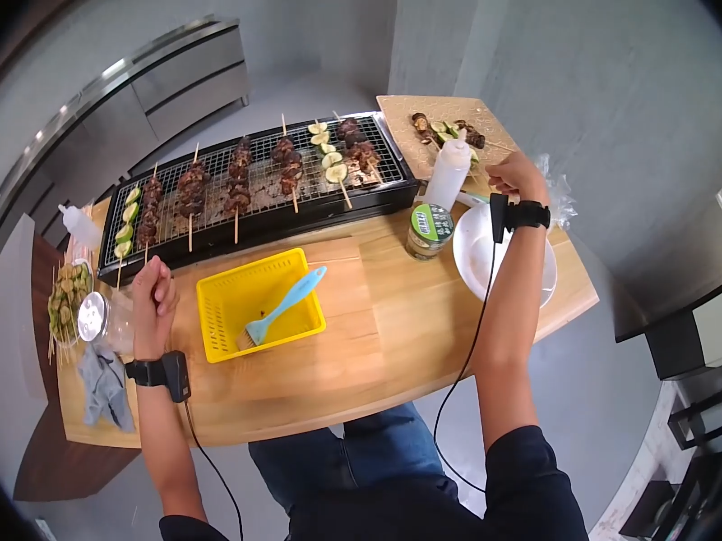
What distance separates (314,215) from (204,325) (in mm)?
256

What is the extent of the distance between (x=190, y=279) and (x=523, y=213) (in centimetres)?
51.4

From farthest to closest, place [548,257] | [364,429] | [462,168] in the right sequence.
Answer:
1. [364,429]
2. [548,257]
3. [462,168]

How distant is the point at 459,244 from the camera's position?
0.418 metres

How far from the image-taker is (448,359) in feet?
1.222

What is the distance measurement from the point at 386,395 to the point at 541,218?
12.14 inches

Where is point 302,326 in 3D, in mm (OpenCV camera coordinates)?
(-80, 76, 370)

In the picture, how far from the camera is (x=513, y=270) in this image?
32.0 centimetres

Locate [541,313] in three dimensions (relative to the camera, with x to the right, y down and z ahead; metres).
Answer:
(0.297, 0.072, 0.384)

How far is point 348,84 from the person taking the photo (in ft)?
6.258

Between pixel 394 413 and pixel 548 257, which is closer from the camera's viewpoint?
pixel 548 257

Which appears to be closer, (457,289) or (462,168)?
(462,168)

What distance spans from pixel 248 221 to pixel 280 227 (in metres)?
0.062

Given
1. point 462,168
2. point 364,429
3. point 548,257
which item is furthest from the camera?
point 364,429

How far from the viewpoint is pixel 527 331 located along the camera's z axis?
300 mm

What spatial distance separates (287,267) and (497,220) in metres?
0.301

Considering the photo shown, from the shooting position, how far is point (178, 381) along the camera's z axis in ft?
0.954

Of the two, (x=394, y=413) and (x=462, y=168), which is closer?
(x=462, y=168)

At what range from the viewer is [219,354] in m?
0.303

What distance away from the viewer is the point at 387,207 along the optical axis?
483 mm

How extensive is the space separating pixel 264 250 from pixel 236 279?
90 mm

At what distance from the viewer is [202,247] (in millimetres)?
430

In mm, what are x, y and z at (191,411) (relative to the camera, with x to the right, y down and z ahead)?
(-255, 211, 321)
